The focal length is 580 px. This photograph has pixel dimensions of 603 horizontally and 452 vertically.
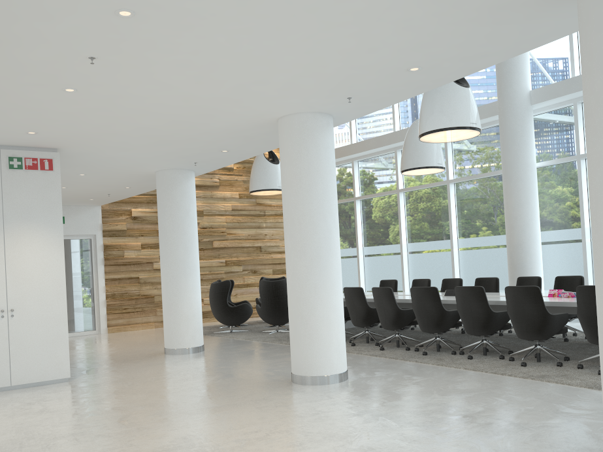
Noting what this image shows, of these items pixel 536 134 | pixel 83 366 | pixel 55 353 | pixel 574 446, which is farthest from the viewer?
pixel 536 134

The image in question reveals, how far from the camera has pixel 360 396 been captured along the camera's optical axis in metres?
5.77

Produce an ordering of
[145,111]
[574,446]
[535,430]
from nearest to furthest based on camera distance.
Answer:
1. [574,446]
2. [535,430]
3. [145,111]

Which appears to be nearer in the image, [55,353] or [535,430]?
[535,430]

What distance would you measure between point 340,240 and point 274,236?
6.30 feet

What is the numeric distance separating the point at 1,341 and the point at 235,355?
11.1ft

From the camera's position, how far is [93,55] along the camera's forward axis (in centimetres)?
465

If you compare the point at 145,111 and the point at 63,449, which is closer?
the point at 63,449

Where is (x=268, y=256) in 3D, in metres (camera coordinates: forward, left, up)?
(16.59, 0.94, -0.88)

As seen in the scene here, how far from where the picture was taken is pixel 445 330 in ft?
26.3

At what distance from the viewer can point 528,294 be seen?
6.79m

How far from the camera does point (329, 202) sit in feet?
21.9

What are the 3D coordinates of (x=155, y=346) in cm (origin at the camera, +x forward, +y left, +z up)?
(1084, 276, -227)

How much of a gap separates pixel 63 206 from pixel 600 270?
12.5 meters

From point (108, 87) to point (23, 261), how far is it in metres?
3.18

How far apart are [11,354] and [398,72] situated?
575 centimetres

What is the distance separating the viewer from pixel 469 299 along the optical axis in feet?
24.8

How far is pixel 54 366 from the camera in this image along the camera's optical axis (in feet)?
24.6

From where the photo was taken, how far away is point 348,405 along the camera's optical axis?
5.42 m

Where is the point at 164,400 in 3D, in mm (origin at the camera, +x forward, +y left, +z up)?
(6131, 1465, -1867)

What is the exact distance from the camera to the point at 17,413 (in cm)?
587

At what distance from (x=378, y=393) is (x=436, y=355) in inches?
93.3

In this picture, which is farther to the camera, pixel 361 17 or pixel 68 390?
pixel 68 390
